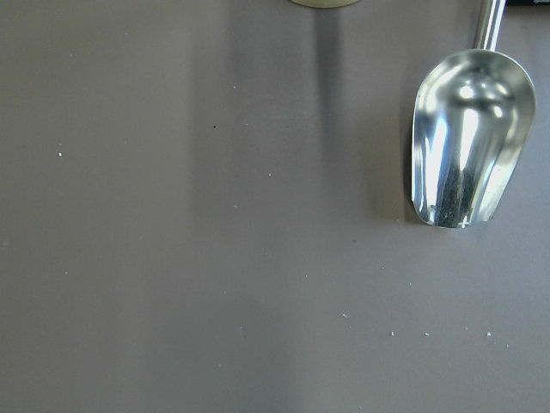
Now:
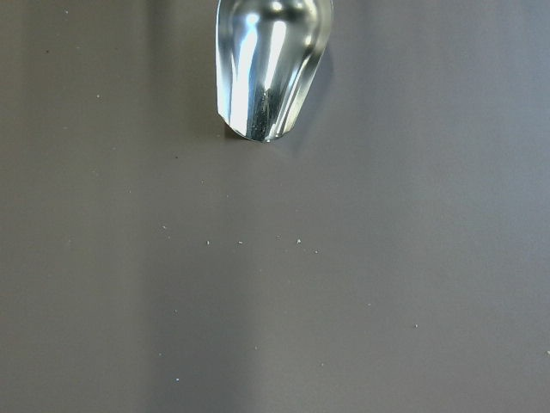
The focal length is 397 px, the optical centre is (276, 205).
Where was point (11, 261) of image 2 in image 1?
[177, 346]
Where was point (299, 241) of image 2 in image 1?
[489, 334]
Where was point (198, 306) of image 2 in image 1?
[383, 402]
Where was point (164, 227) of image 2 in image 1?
[344, 314]
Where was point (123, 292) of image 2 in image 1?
[301, 385]
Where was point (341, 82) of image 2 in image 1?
[523, 169]
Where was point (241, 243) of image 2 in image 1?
[427, 334]
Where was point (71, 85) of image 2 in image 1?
[241, 162]
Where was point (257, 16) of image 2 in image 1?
[447, 104]
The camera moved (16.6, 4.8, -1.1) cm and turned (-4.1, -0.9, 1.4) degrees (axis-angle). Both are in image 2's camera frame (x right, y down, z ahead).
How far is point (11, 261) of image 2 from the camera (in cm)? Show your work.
Same point in image 1: (177, 346)
Lens distortion: small
Corrected for the turn = (177, 346) rotated by (4.1, 0.9, -1.4) degrees = (189, 317)
Shift in x = 189 − 11 = 178 px
Pixels from centre = 189 − 276 = -87 px
Depth = (focal length × move right − pixels from centre × move ahead) / shift = (397 × 16.6 − (-87) × (-1.1)) / 178 = (6590.2 − 95.7) / 178 = 6494.5 / 178 = 36.5 cm
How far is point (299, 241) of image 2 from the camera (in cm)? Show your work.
Same point in image 1: (489, 334)
Lens distortion: small
Corrected for the turn = (489, 334) rotated by (4.1, 0.9, -1.4) degrees = (495, 299)
Shift in x = 495 − 299 = 196 px
Pixels from centre = 495 − 276 = 219 px
Depth = (focal length × move right − pixels from centre × move ahead) / shift = (397 × 16.6 − 219 × (-1.1)) / 196 = (6590.2 − (-240.9)) / 196 = 6831.1 / 196 = 34.9 cm
